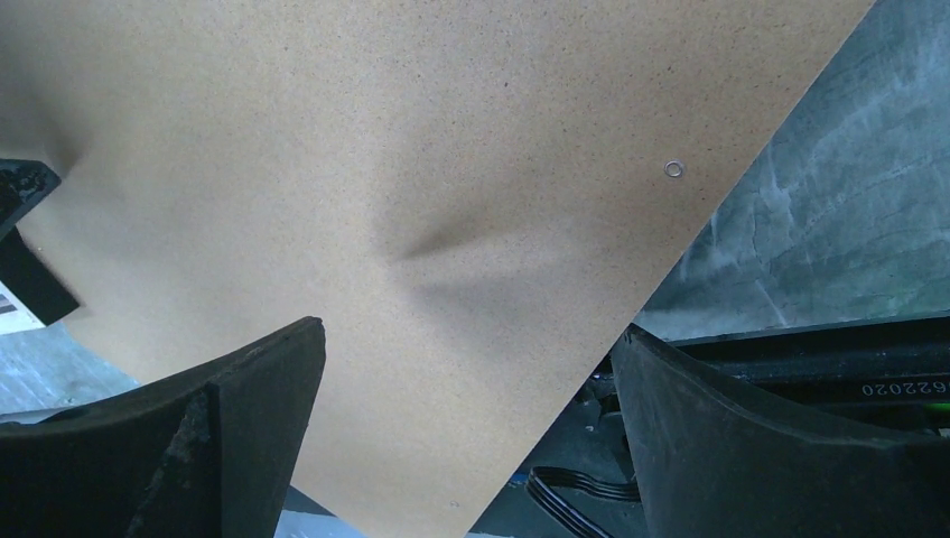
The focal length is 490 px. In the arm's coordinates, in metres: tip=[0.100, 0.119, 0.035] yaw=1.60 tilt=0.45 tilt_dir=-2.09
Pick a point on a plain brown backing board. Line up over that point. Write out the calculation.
Plain brown backing board: pixel (374, 165)
Where the gripper would land: (488, 291)
Offset right in the image ≈ -0.040 m
Offset up in the image ≈ 0.038 m
Image right, in the arm's axes = (cos(yaw), sin(yaw)) = (cos(1.60), sin(1.60)) = (-0.029, 1.000)
Image up, in the arm's axes = (-sin(yaw), cos(yaw)) = (-1.000, -0.029)
Move = offset right × image right + offset up × image up = -0.040 × (-0.029, 1.000) + 0.038 × (-1.000, -0.029) = (-0.037, -0.041) m
New position = tip + move = (0.100, 0.119) + (-0.037, -0.041) = (0.063, 0.078) m
Length of the move = √((-0.037)² + (-0.041)²) = 0.055 m
Lined up to begin with (within 0.02 m)? 0.055 ≥ 0.02, so no
